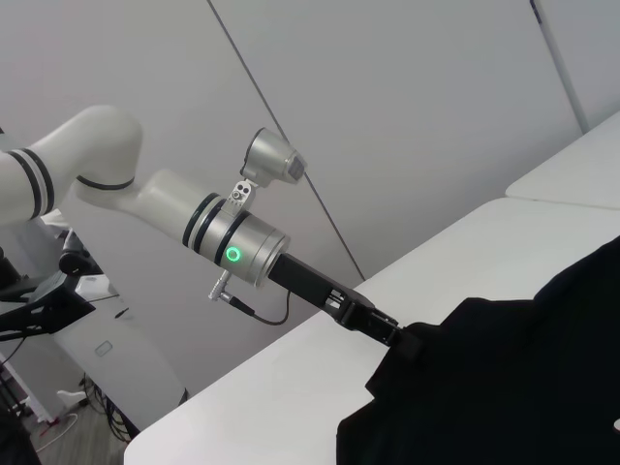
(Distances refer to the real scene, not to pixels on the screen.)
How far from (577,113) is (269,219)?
484 mm

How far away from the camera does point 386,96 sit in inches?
33.28

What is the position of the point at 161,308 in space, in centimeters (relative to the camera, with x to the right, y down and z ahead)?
(-24.6, 11.8, 93.8)

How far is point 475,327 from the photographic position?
1.763 ft

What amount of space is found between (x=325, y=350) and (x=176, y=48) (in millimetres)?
455

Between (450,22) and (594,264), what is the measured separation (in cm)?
43.6

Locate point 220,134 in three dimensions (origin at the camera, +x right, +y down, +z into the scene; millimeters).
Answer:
(-138, -145, 848)

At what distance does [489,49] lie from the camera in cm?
84.0

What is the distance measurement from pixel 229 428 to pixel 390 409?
0.211 metres

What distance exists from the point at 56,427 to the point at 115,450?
75.5cm

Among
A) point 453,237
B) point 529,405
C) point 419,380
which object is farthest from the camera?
point 453,237

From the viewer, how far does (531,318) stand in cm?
50.8

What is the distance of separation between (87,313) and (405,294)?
120.7 cm

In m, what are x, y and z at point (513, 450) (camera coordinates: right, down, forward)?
(0.130, 0.143, 0.390)

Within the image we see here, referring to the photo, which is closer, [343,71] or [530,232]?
[530,232]

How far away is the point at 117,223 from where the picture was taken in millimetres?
885

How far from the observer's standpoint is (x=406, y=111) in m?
0.855

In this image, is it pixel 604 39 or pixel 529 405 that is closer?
pixel 529 405

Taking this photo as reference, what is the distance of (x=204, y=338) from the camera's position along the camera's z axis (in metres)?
0.962

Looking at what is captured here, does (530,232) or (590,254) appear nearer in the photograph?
(590,254)

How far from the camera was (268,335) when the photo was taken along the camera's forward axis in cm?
96.9

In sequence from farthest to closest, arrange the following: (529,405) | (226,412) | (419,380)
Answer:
1. (226,412)
2. (419,380)
3. (529,405)

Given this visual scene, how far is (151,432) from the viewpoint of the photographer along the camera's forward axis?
70.3 centimetres
